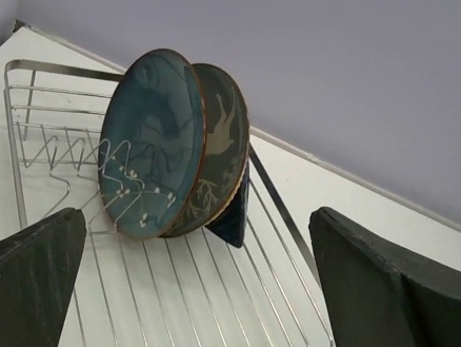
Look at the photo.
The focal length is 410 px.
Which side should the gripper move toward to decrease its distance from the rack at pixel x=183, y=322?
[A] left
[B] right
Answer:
[A]
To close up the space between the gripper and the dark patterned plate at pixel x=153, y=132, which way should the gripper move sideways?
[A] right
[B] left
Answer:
[B]
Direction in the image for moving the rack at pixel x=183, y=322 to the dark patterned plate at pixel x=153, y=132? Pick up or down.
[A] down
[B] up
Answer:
[B]
